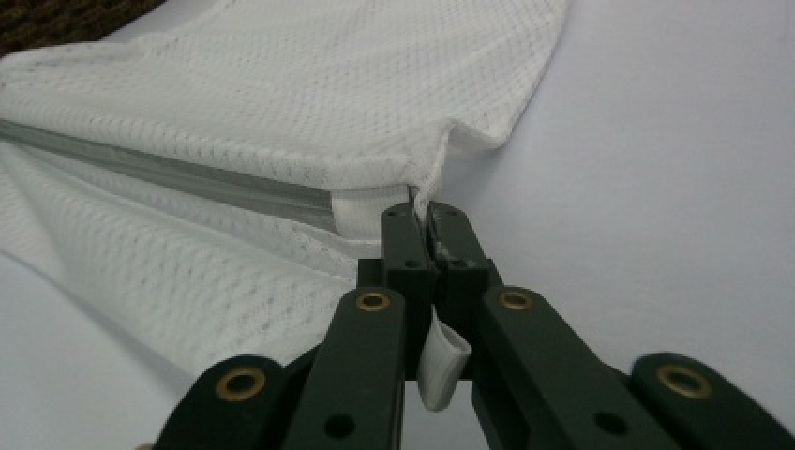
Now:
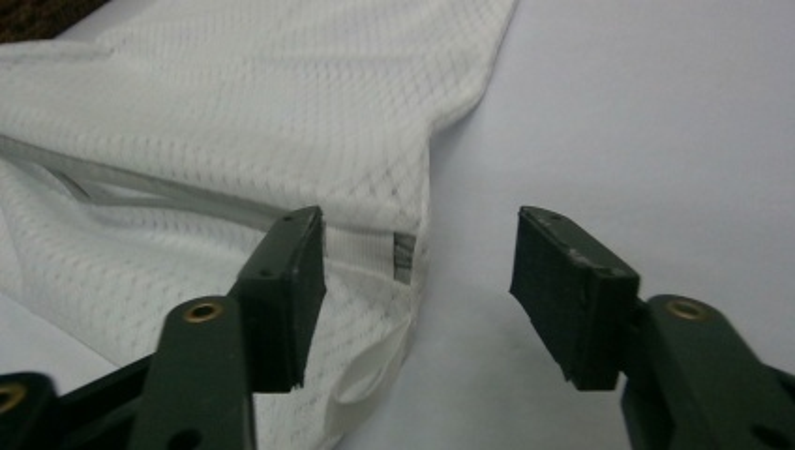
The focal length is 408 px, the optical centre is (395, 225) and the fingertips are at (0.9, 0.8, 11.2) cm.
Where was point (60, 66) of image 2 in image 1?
[96, 67]
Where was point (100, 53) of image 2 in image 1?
[135, 54]
